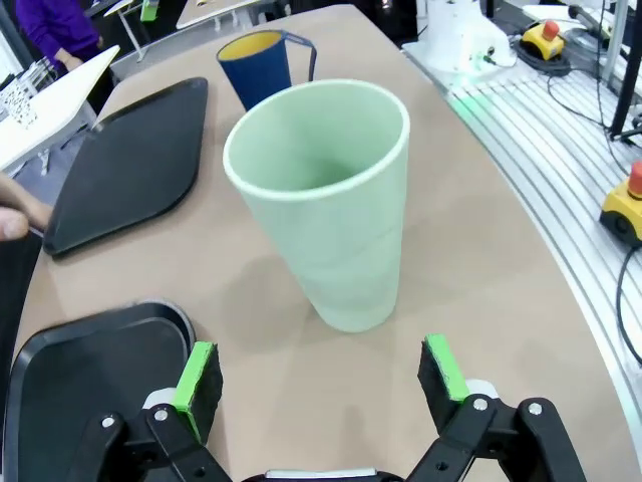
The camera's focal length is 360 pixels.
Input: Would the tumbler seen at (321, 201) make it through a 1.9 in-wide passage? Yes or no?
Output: No.
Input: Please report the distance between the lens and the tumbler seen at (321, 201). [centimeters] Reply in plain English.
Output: From the lens, the tumbler seen at (321, 201) is about 13.6 cm away.
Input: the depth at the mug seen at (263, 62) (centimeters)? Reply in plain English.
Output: From the lens, the mug seen at (263, 62) is about 34.4 cm away.
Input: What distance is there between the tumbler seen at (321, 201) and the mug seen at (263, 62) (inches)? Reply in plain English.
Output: The straight-line distance between the tumbler seen at (321, 201) and the mug seen at (263, 62) is 11.0 in.
